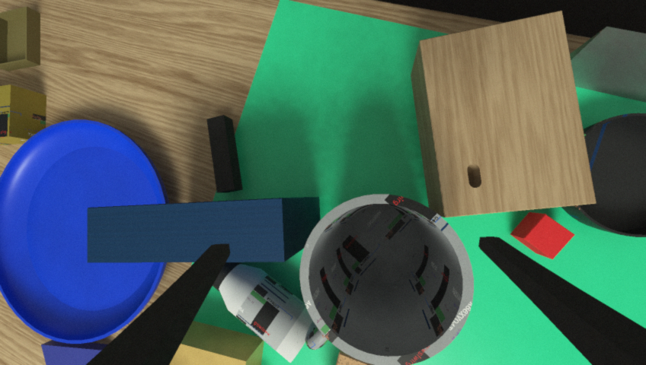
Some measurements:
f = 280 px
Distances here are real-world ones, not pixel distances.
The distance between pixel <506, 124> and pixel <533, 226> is 8.4 cm.
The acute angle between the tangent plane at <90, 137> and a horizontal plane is 26 degrees.
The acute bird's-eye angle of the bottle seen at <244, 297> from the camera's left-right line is 34 degrees.
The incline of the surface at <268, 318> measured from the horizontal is 14 degrees.
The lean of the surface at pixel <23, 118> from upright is 0 degrees.
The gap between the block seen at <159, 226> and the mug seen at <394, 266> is 1.1 cm.
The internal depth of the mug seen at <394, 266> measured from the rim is 10.7 cm.
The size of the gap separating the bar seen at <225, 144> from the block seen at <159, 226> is 0.8 cm.
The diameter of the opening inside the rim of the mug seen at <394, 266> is 7.8 cm.
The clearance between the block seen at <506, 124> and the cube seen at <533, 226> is 0.8 cm.
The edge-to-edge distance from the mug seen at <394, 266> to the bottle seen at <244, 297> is 1.4 cm.
